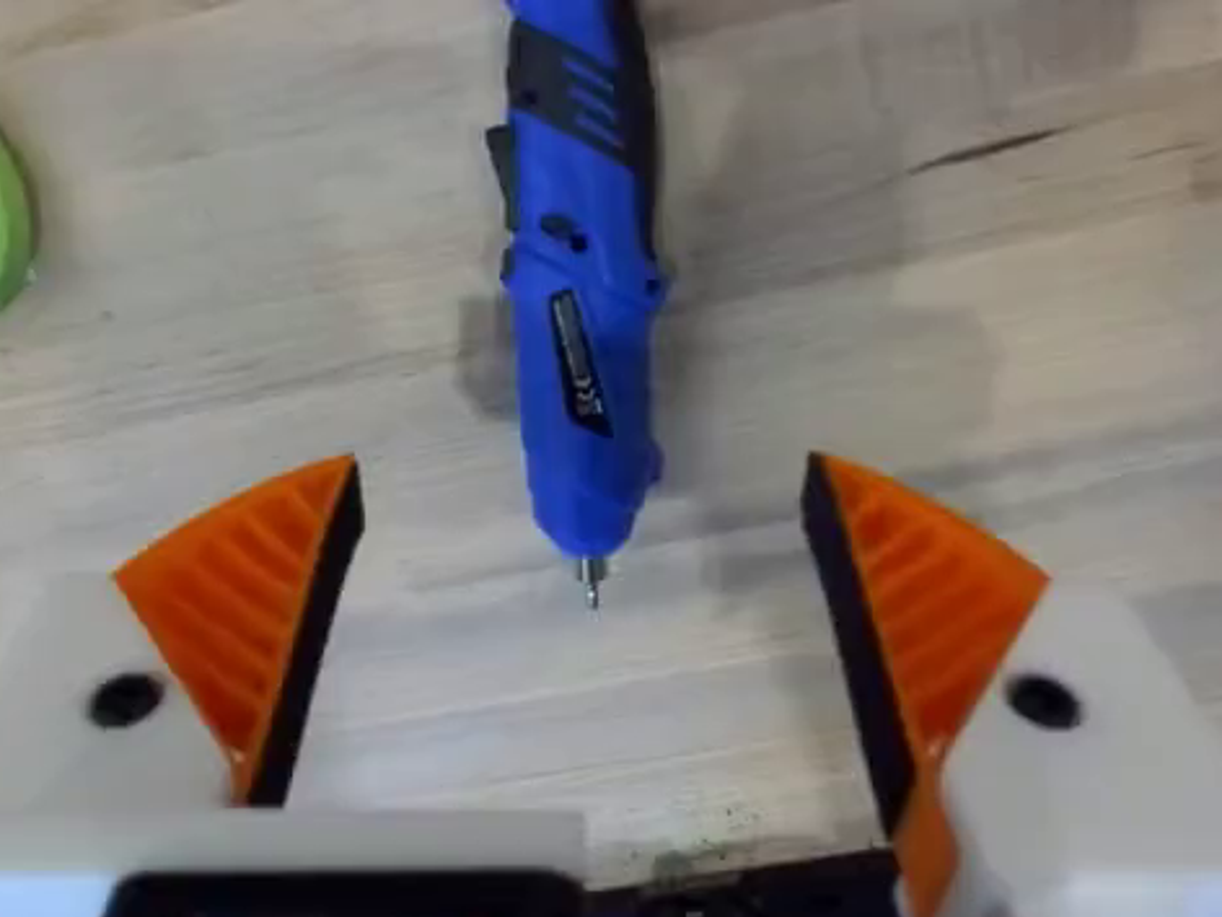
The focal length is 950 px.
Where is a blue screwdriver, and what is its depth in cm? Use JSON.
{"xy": [576, 141], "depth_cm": 29.9}
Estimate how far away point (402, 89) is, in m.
0.33
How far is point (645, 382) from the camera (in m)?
0.33
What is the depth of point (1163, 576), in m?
0.37
